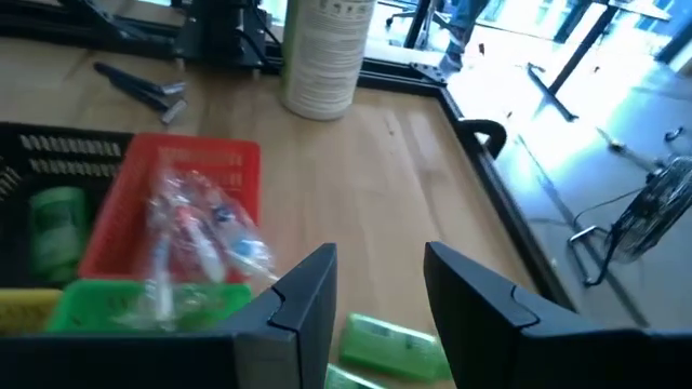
**Question:** Comparing the yellow basket at 27,304 with the black basket at 54,157, which one lies closer to the fingertips of the gripper?
A: the yellow basket
B: the black basket
**Answer:** A

**Question:** The red basket at 224,160 must be brought in line with the gripper. Does it move left or right in the image?
A: left
B: right
**Answer:** B

**Question:** To reach the black basket at 54,157, which vertical direction in the picture must the green bottle at 383,346 travel?
A: up
B: down
**Answer:** A

**Question:** If the green bottle at 383,346 stays put, which way does the yellow basket at 27,304 go to reach it, right or left?
A: left
B: right
**Answer:** B

**Question:** Moving the yellow basket at 27,304 so it sits at the red basket at 224,160: farther from the camera, or closer to the camera?
A: closer
B: farther
**Answer:** B

**Question:** With the green bottle at 383,346 as the fixed target, is the red basket at 224,160 moved down or up in the image?
A: up
B: down
**Answer:** B

